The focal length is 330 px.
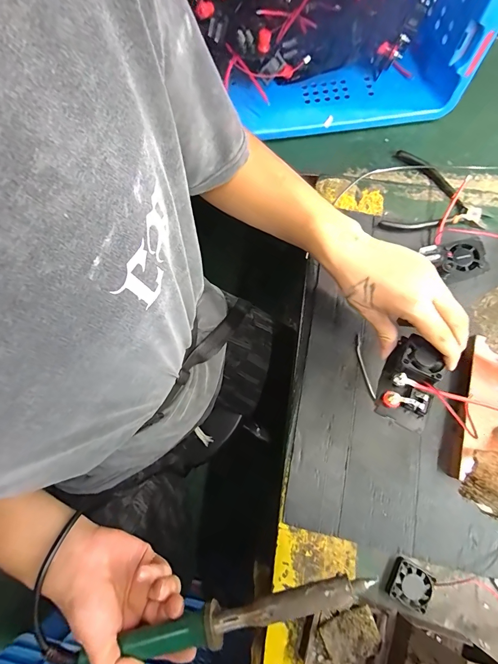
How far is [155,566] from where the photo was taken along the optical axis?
1.006 ft

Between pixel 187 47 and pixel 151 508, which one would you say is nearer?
pixel 187 47

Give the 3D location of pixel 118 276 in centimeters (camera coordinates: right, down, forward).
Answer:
(-7.9, -3.4, 20.4)

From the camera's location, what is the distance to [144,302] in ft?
0.772

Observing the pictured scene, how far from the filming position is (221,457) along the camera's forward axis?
38.42 inches

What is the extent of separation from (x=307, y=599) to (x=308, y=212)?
1.136 ft

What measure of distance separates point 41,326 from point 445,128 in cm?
60.4

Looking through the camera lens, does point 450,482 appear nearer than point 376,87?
Yes

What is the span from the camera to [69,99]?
0.497ft

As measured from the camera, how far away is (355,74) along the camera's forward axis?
502 mm

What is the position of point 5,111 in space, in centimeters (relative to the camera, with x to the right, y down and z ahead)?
(-9.9, -8.9, 13.5)

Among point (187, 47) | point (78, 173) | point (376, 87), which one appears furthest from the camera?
point (376, 87)

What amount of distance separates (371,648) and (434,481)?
17.9cm

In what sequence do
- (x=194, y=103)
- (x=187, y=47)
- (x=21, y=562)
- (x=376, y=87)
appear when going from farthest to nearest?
(x=376, y=87)
(x=21, y=562)
(x=194, y=103)
(x=187, y=47)

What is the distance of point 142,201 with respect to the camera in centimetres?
20.3

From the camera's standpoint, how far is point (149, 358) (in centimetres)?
30.6

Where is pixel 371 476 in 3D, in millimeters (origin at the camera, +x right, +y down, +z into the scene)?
(142, 168, 388)

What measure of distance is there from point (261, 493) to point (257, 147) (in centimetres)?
84.9

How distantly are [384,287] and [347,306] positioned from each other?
123 millimetres

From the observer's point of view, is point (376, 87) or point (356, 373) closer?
point (356, 373)

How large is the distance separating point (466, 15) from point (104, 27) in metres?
0.474

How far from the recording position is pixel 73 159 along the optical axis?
159 millimetres

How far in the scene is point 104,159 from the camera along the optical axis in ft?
0.564
